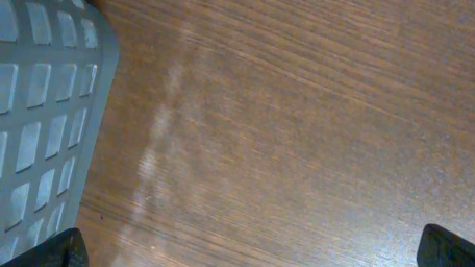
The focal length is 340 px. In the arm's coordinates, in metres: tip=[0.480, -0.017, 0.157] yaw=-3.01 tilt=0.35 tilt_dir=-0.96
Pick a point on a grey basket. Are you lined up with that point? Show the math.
Grey basket: pixel (19, 45)
Going straight down, the gripper lands at: (289, 140)
Error right in the image ≈ -0.116 m
Error up in the image ≈ 0.060 m
Image right, in the arm's axes = (cos(yaw), sin(yaw)) = (cos(-3.01), sin(-3.01)) = (-0.991, -0.131)
Image up, in the arm's axes = (-sin(yaw), cos(yaw)) = (0.131, -0.991)
Move = error right * image right + error up * image up = -0.116 * (-0.991, -0.131) + 0.060 * (0.131, -0.991) = (0.123, -0.044) m
Goal = tip + move = (0.480, -0.017) + (0.123, -0.044) = (0.603, -0.061) m
Length of the move = sqrt(0.123^2 + (-0.044)^2) = 0.131 m
Lined up (within 0.02 m)? 0.131 >= 0.02, so no
